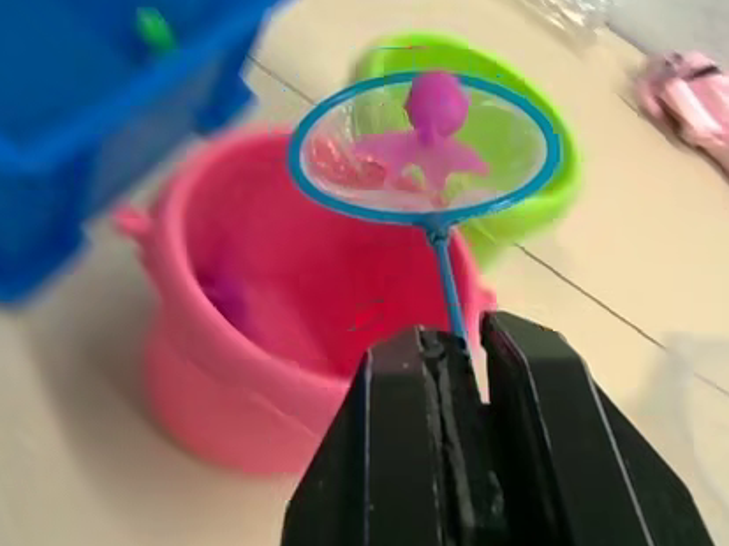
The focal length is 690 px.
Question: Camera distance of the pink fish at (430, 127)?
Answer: 20.2 centimeters

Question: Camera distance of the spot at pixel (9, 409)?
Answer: 26.3 centimeters

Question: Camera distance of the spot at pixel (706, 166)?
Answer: 63.4 centimeters

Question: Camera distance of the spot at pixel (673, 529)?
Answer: 5.8 centimeters

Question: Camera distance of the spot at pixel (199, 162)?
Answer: 23.4 centimeters

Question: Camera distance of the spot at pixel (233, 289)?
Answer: 28.3 centimeters

